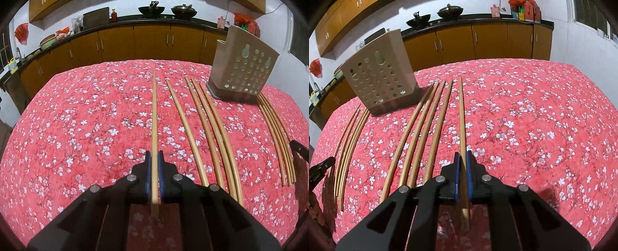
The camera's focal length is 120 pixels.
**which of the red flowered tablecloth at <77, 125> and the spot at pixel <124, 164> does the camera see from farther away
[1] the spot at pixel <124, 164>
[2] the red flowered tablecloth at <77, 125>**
[2] the red flowered tablecloth at <77, 125>

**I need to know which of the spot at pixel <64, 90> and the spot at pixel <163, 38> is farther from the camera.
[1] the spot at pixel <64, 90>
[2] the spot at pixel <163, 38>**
[2] the spot at pixel <163, 38>

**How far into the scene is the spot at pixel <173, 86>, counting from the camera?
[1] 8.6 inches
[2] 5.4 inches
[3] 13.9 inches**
[1] 8.6 inches

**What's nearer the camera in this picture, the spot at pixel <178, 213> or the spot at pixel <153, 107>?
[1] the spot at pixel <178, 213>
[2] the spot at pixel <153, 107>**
[1] the spot at pixel <178, 213>

